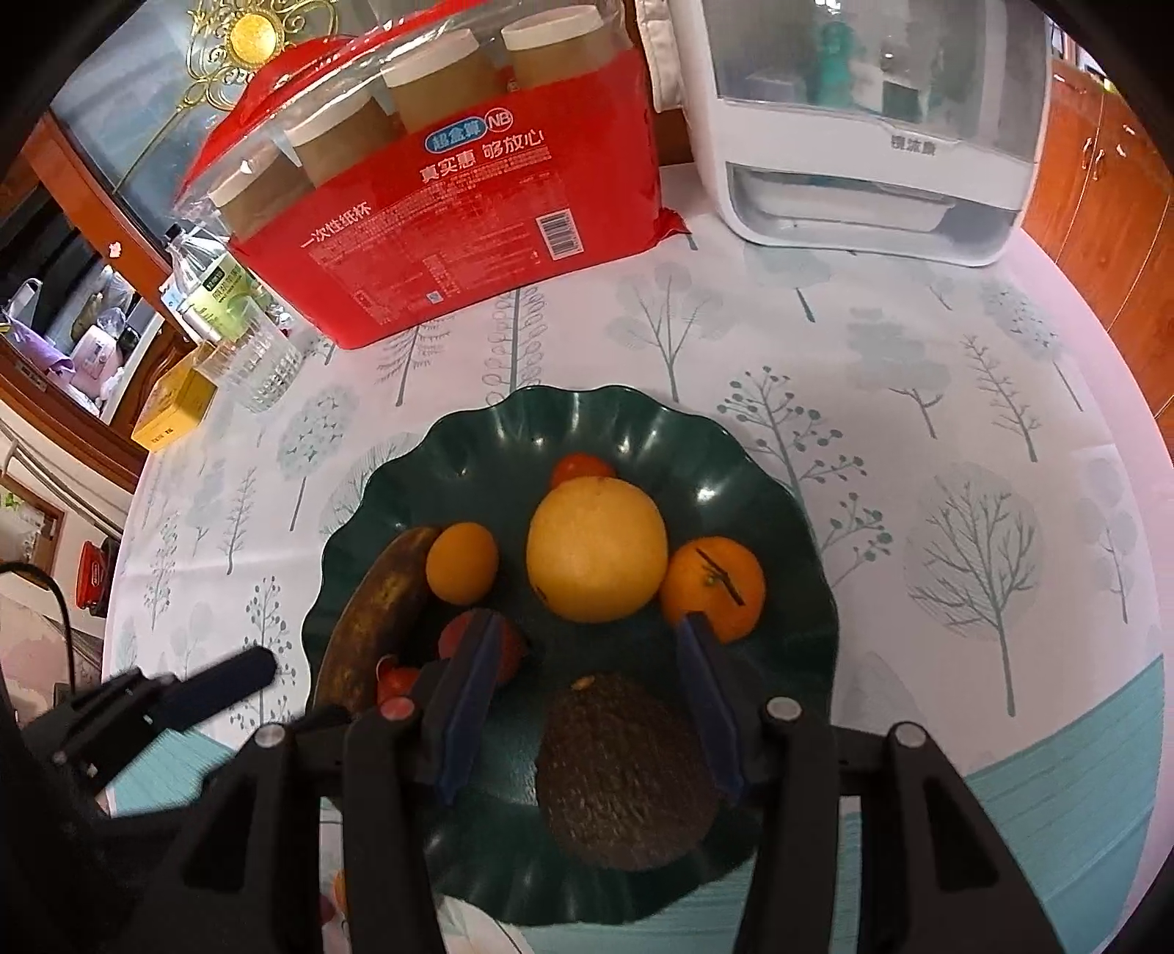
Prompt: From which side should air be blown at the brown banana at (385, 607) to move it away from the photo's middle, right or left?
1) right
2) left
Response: 1

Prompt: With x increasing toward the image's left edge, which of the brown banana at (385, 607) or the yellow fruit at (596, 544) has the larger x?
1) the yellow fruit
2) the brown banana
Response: 2

